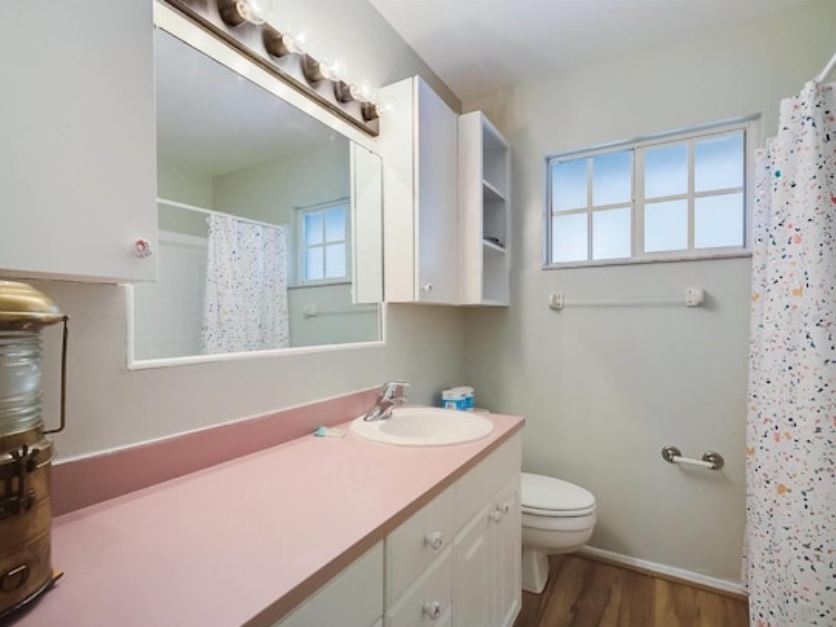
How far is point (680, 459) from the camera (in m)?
1.862
